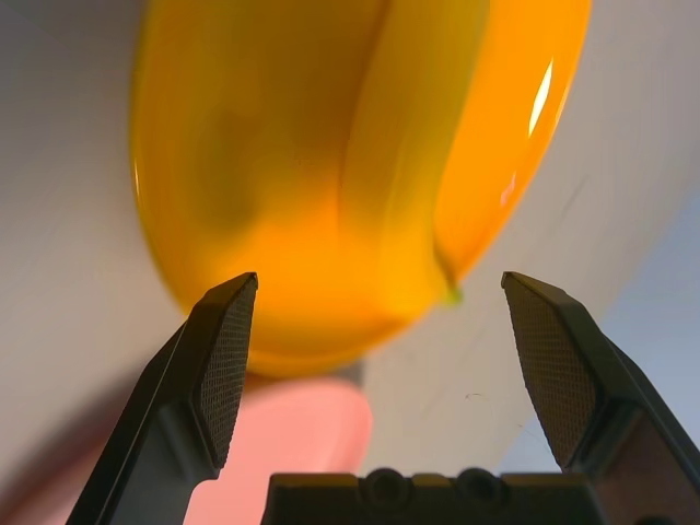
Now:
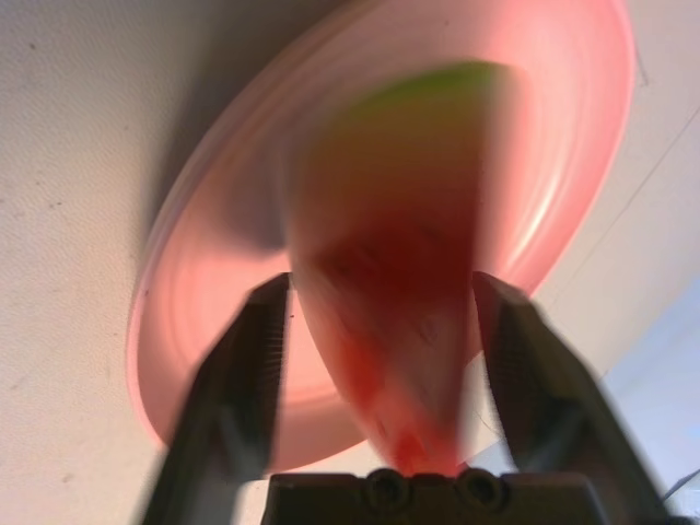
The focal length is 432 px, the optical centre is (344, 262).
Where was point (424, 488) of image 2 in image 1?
on the gripper
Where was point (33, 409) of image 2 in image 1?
out of view
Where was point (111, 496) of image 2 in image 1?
out of view
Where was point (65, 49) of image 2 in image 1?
out of view
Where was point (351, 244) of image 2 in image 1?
out of view
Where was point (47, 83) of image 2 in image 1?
out of view
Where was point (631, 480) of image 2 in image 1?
on the gripper
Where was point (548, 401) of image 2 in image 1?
on the gripper
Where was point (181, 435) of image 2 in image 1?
on the gripper
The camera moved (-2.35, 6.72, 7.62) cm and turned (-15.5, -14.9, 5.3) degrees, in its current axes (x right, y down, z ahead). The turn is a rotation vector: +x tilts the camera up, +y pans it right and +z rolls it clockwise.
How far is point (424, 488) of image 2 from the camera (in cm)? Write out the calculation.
Match in image 1: it moves with the camera, so can't triangulate
Depth ≈ 6.0 cm
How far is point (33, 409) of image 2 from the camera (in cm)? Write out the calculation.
Match in image 1: out of view, so can't triangulate
Depth ≈ 13.7 cm
